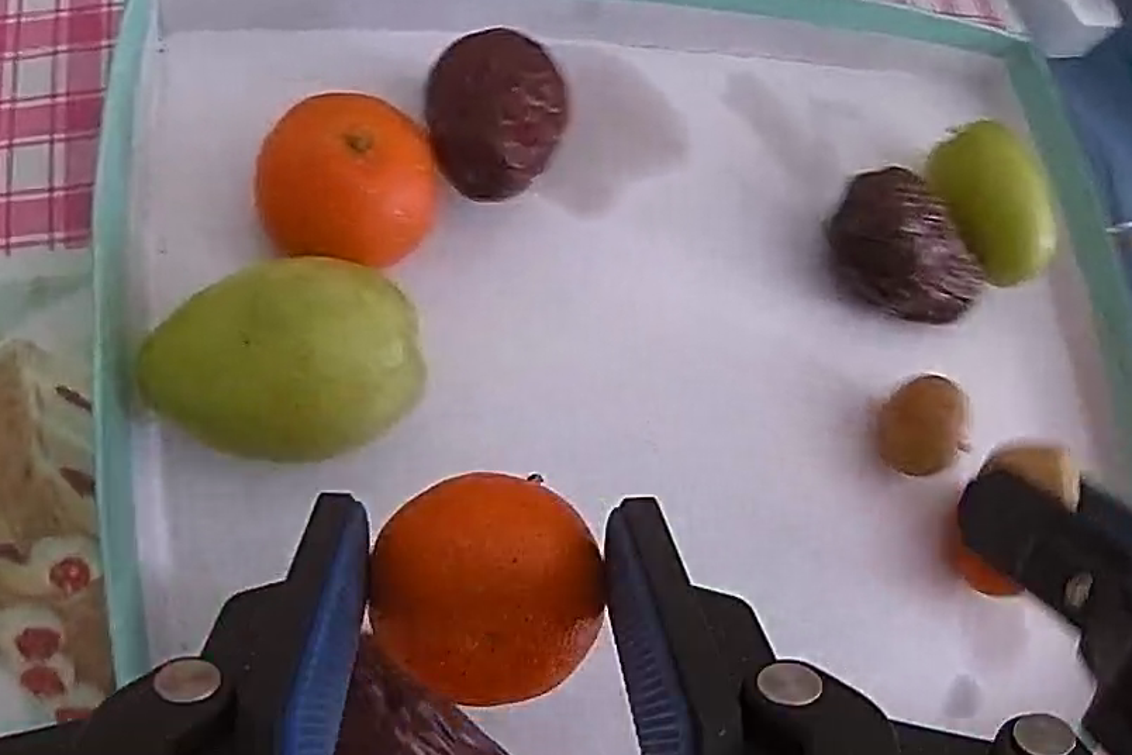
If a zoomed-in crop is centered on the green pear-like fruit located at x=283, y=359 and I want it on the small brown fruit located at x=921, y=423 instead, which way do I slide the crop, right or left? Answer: right
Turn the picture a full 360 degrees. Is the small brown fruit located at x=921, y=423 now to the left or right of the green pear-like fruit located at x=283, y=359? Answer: right
